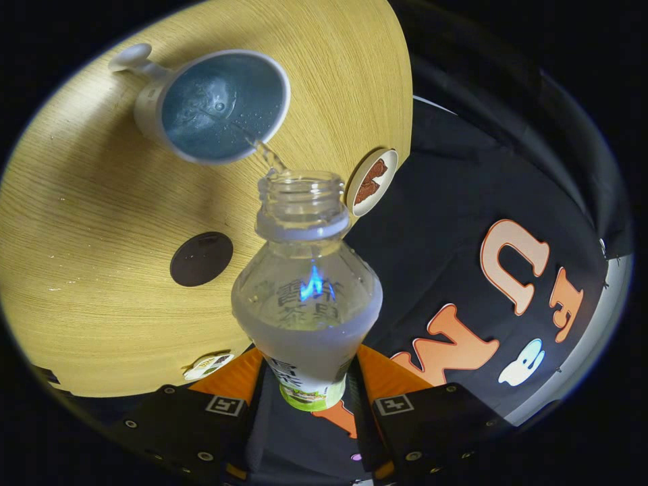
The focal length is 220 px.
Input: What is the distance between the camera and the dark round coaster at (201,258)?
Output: The distance between the camera and the dark round coaster at (201,258) comes out to 27.6 centimeters.
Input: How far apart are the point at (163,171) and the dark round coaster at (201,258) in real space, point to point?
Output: A straight line from the point at (163,171) to the dark round coaster at (201,258) would be 15.9 centimeters long.
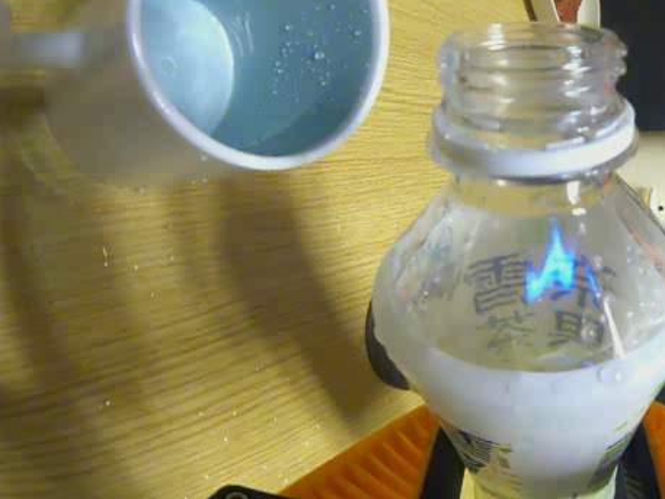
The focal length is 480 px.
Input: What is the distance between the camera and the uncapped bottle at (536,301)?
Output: The distance between the camera and the uncapped bottle at (536,301) comes out to 7.0 centimeters.
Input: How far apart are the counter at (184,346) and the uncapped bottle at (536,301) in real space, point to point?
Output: A straight line from the counter at (184,346) to the uncapped bottle at (536,301) would be 16.5 centimeters long.
